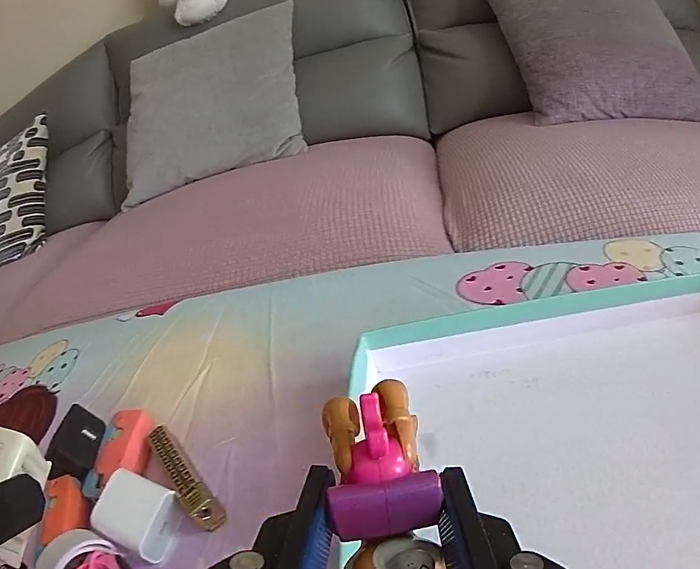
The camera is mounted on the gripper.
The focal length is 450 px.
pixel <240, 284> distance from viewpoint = 18 in
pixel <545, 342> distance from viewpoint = 10 in
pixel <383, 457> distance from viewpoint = 4 in
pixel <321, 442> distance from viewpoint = 9 in
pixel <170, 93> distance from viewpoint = 32 in
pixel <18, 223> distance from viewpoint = 36 in
